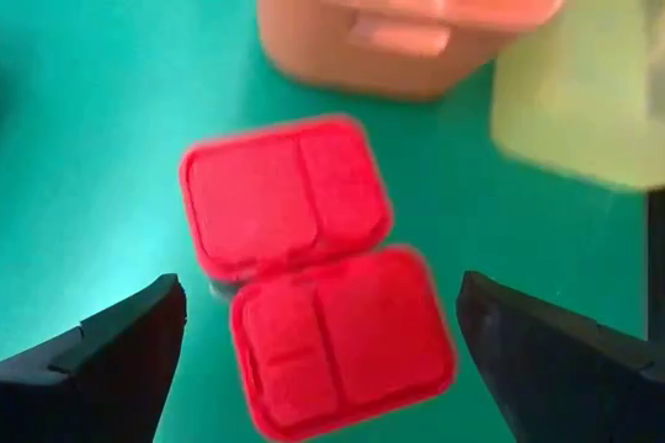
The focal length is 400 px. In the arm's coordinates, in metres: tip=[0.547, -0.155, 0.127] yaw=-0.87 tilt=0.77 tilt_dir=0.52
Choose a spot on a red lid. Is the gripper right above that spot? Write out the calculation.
Red lid: pixel (347, 357)
Spot straight below the gripper: (308, 306)
Offset right in the picture ≈ 0.013 m
Offset up in the picture ≈ -0.015 m
Picture right, in the arm's axes = (cos(yaw), sin(yaw)) = (cos(-0.87), sin(-0.87)) = (0.645, -0.764)
Picture up, in the arm's axes = (-sin(yaw), cos(yaw)) = (0.764, 0.645)
Move = offset right * picture right + offset up * picture up = 0.013 * (0.645, -0.764) + (-0.015) * (0.764, 0.645) = (-0.003, -0.020) m
Goal = tip + move = (0.547, -0.155) + (-0.003, -0.020) = (0.544, -0.175) m
Length of the move = sqrt((-0.003)^2 + (-0.020)^2) = 0.02022 m
Lined up (within 0.02 m)? 0.02022 >= 0.02, so no
